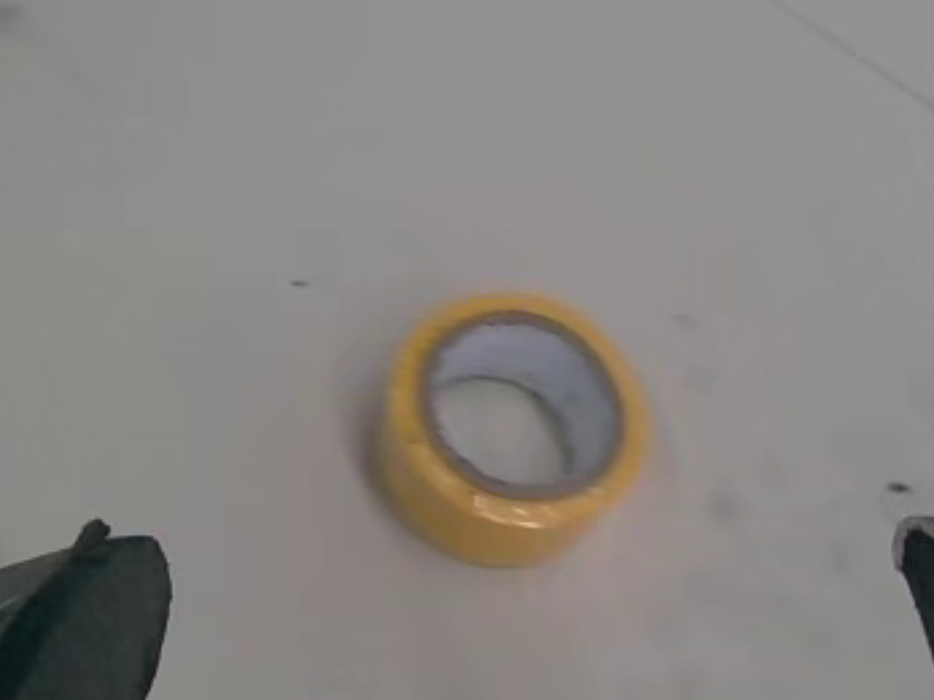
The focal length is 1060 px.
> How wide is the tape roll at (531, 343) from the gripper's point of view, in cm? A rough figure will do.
5 centimeters
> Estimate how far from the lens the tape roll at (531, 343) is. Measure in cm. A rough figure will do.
18 centimeters
